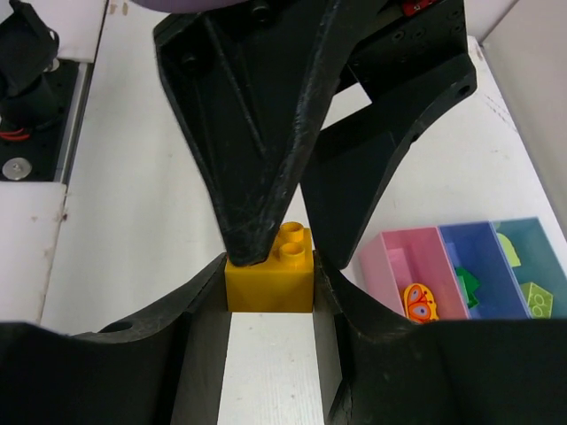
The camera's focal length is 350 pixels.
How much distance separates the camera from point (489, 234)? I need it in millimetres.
419 millimetres
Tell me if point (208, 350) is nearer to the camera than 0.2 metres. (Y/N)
Y
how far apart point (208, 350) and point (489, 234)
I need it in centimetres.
41.9 centimetres
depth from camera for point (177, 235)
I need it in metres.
0.418 metres
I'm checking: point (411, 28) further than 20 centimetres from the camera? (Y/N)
N
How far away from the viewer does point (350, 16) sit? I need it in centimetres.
10.0 centimetres
